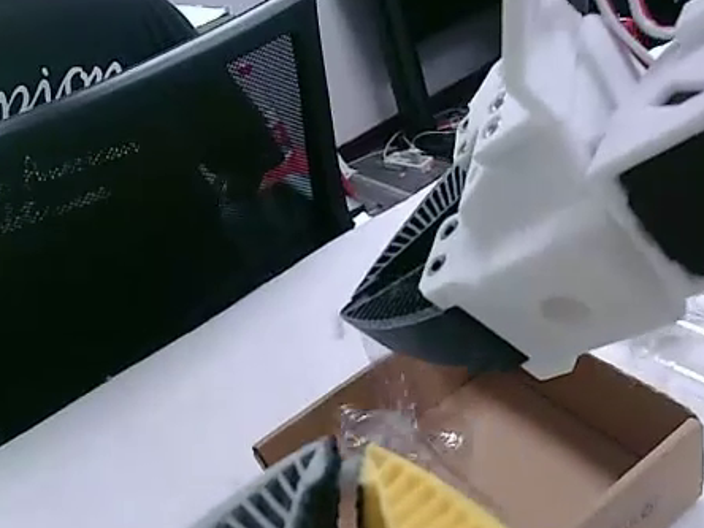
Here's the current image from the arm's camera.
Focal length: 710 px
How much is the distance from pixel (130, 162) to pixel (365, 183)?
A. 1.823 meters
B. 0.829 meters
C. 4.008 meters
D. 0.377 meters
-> A
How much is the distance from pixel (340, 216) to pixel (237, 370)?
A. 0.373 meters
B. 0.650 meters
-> A
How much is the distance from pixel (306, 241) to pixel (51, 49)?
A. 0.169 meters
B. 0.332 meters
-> B
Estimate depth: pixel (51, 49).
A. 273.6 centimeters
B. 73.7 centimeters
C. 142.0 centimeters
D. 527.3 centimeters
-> B
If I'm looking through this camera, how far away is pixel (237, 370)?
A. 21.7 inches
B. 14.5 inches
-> A
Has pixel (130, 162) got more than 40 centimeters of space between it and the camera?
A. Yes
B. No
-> A
